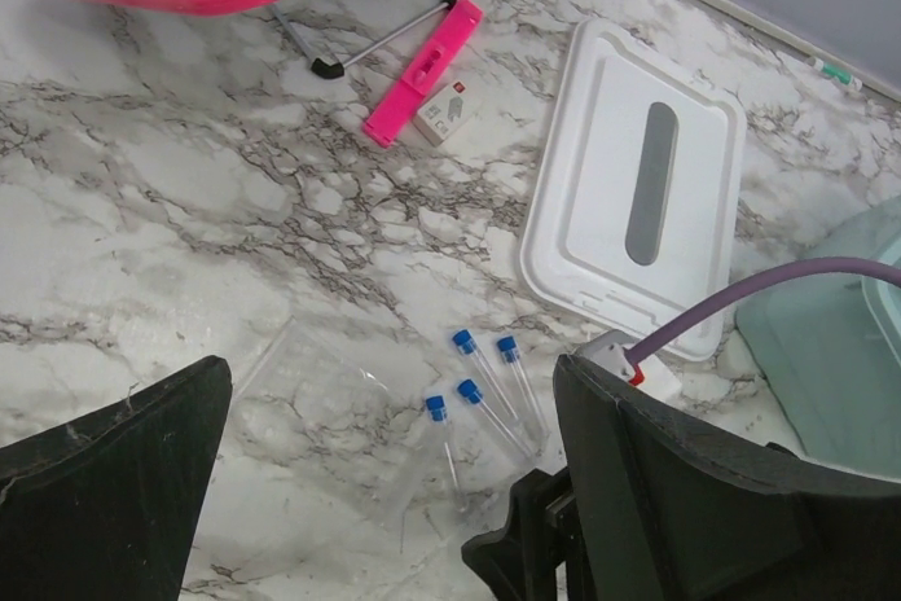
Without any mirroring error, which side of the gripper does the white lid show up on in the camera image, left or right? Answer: Right
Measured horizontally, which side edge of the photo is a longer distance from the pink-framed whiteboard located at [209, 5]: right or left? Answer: Right
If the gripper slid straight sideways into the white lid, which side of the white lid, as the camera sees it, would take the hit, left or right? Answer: Left
